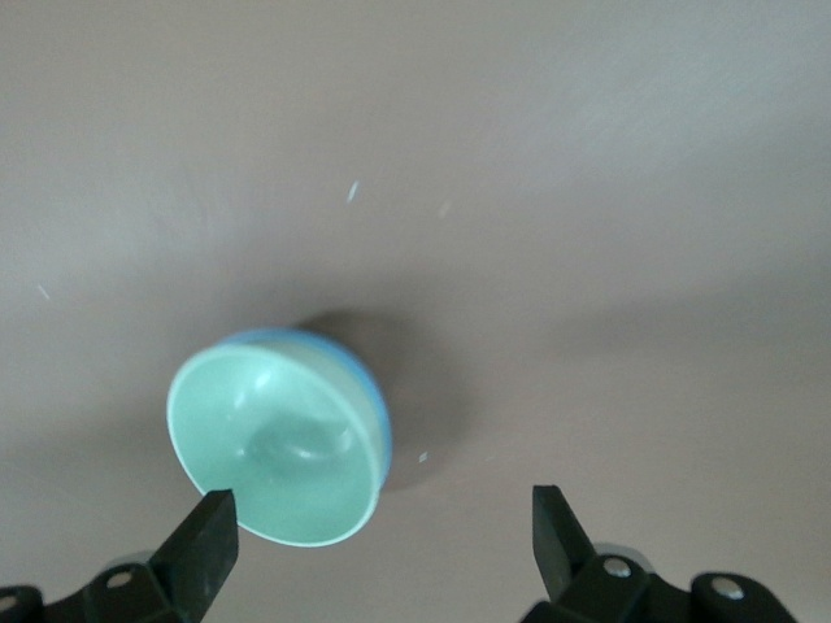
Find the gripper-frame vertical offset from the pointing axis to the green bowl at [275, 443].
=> down: 4.8 centimetres
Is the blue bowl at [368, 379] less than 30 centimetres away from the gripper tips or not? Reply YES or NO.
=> YES
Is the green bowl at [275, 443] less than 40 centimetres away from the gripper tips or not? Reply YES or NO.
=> YES
